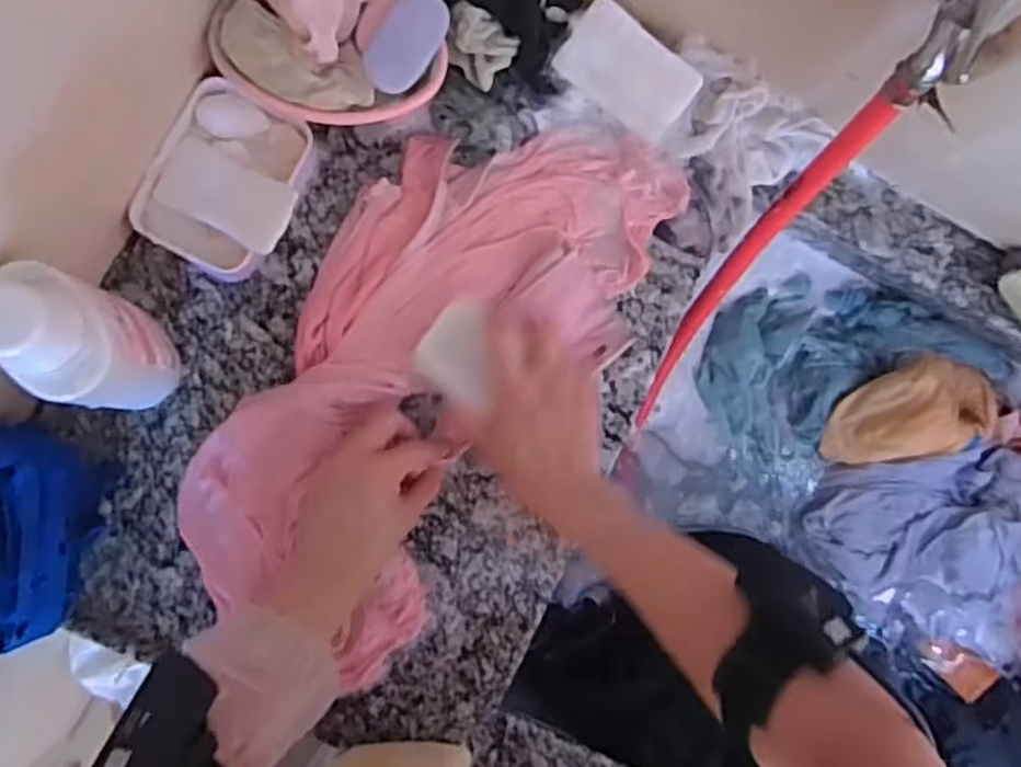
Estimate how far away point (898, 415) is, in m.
0.776
